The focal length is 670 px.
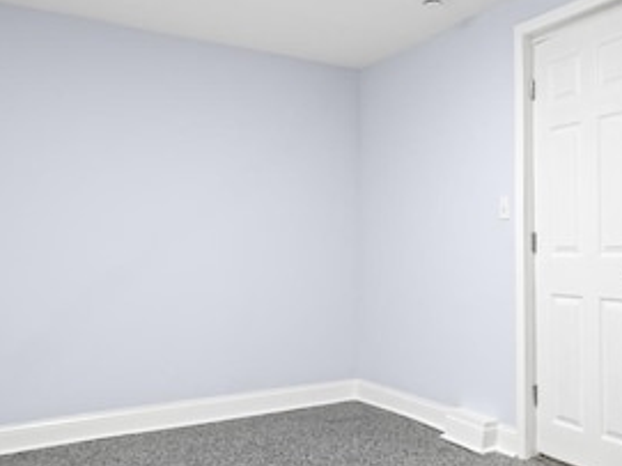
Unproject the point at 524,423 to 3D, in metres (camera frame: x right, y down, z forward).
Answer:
(1.12, 1.00, 3.35)

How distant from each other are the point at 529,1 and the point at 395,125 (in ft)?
4.78

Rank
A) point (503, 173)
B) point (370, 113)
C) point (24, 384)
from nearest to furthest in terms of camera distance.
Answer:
point (503, 173) → point (24, 384) → point (370, 113)

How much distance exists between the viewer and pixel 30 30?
4.29m

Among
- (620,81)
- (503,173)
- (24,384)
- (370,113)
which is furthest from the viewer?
(370,113)

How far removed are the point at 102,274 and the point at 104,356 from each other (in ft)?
1.62

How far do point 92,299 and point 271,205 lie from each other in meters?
1.25

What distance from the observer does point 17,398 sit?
13.8ft

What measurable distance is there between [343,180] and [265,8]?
1.49m

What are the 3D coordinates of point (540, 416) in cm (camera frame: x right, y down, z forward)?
(121, 97, 334)

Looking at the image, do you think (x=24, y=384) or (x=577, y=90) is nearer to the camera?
(x=577, y=90)

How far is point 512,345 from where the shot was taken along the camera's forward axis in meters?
3.49

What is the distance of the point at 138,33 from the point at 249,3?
92 centimetres

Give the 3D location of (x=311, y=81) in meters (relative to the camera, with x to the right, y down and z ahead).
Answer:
(0.04, -1.09, 5.01)

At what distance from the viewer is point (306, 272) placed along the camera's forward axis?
196 inches

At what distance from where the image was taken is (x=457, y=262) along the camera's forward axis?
397cm

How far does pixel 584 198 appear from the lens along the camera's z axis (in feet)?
10.0

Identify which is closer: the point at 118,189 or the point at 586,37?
the point at 586,37

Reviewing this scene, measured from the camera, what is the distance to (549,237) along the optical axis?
3289mm

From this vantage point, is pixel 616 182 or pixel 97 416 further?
pixel 97 416

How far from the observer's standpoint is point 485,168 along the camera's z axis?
147 inches

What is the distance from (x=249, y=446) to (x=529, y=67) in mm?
2596

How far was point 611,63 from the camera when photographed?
9.55 ft
